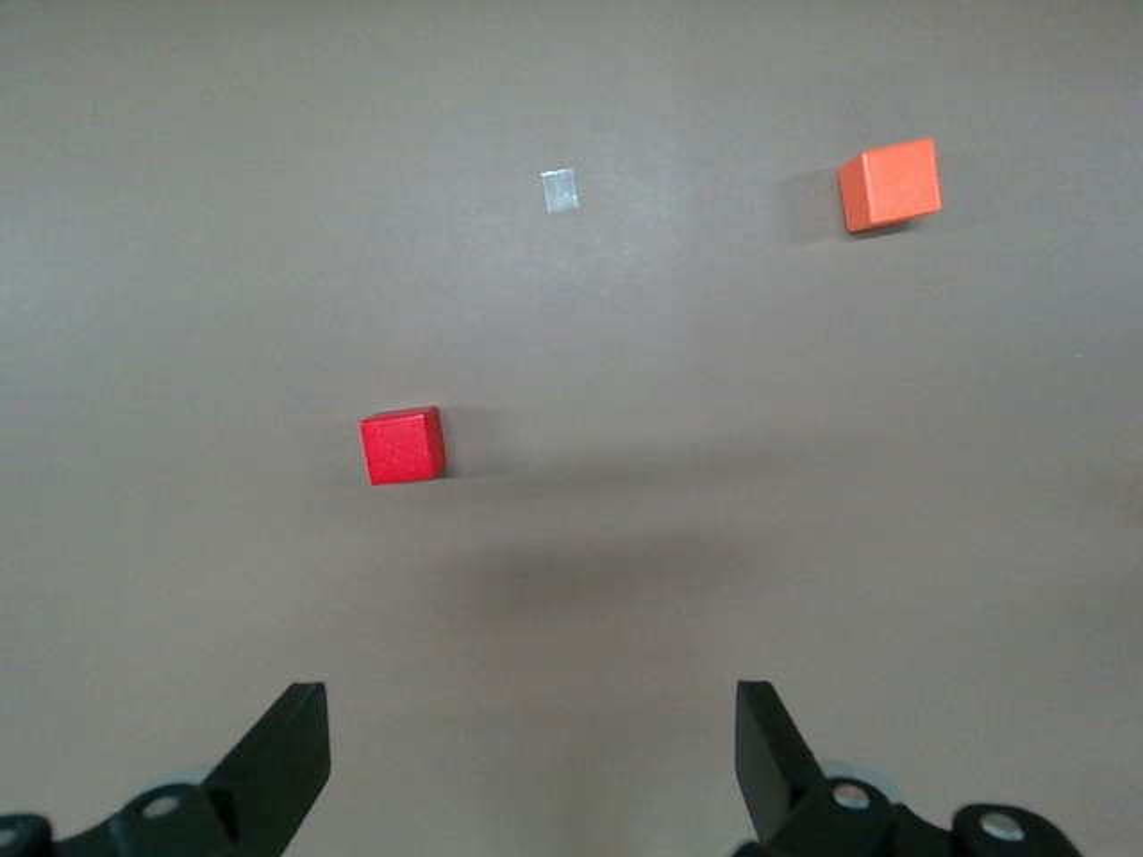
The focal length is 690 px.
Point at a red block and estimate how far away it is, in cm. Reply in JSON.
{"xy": [402, 449], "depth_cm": 49.7}
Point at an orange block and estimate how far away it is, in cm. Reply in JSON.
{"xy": [892, 184], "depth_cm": 47.2}
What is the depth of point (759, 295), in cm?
52.5
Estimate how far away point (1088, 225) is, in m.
0.512
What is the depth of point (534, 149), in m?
0.511
